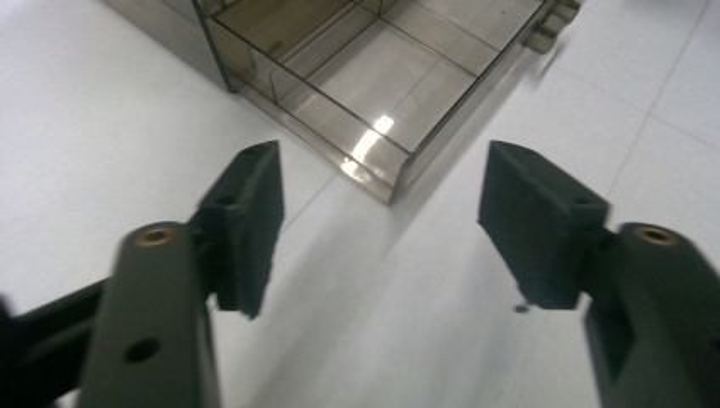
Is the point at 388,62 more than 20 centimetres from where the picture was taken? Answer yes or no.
no
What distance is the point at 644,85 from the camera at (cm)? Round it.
The camera is 17 centimetres from the point at 644,85.
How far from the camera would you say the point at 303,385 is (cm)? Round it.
It's roughly 11 centimetres from the lens.
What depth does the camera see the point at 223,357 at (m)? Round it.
I'd estimate 0.12 metres.
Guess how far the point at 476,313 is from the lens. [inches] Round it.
5 inches, roughly.
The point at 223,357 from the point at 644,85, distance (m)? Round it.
It comes to 0.22 metres.
